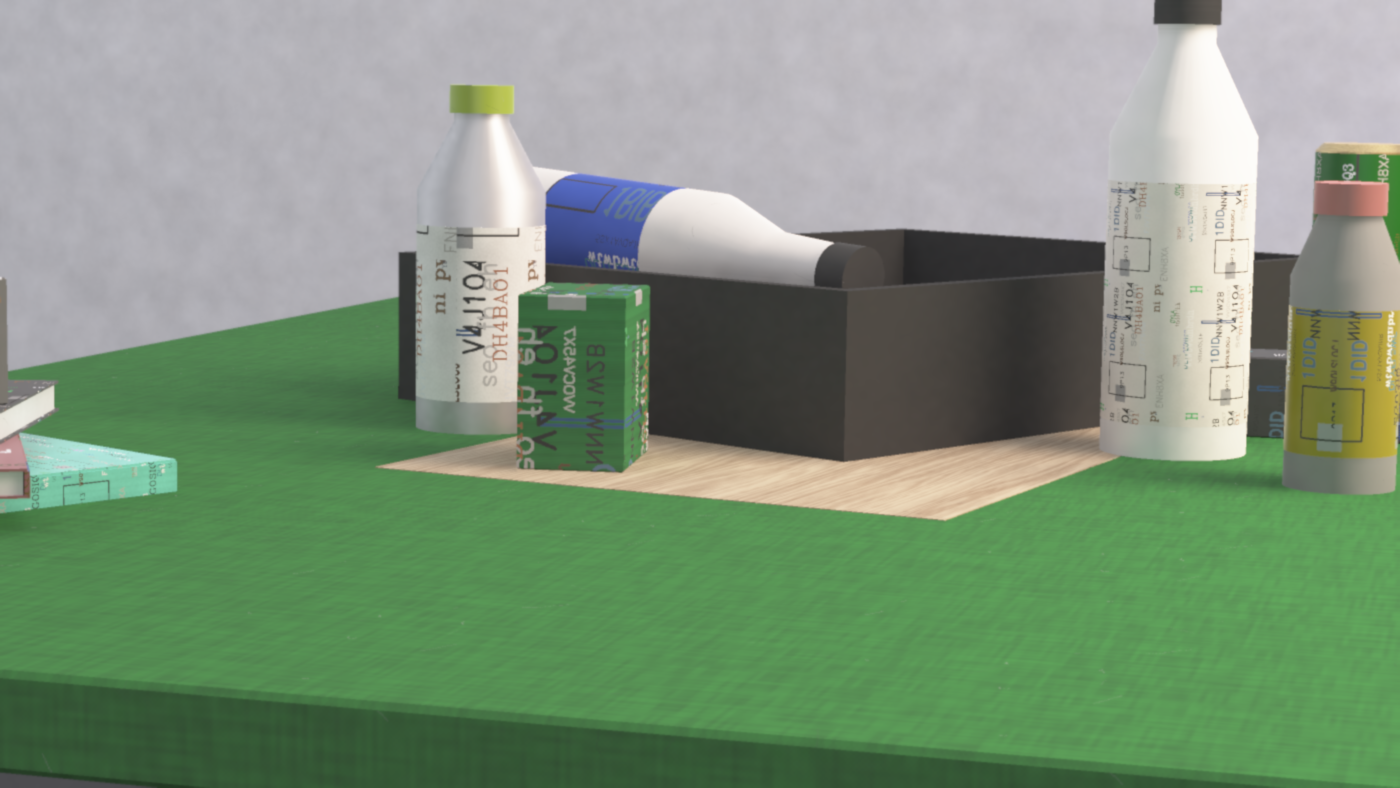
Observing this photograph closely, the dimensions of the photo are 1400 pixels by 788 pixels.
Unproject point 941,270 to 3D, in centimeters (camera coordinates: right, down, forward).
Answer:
(14.5, -7.4, 167.5)

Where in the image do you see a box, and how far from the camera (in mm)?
[582, 377], 1174 mm

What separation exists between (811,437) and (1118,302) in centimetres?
15.2

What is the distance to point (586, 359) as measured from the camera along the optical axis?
3.849 ft

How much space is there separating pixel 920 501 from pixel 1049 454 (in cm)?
16.0

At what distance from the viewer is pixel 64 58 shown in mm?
4277

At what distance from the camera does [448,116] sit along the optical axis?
404.4 cm

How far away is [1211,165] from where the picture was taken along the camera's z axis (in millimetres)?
1229

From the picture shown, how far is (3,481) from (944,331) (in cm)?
44.9

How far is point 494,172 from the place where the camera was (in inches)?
50.67

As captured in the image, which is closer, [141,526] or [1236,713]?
[1236,713]

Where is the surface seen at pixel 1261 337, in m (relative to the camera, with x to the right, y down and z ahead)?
(0.292, -0.029, 1.455)

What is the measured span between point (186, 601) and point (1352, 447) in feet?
1.666

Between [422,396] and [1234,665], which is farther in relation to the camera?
[422,396]

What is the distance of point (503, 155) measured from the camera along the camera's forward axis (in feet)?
4.240

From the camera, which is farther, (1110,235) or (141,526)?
(1110,235)

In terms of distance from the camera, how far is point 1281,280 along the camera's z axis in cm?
146.4

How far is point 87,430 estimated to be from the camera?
1287 mm
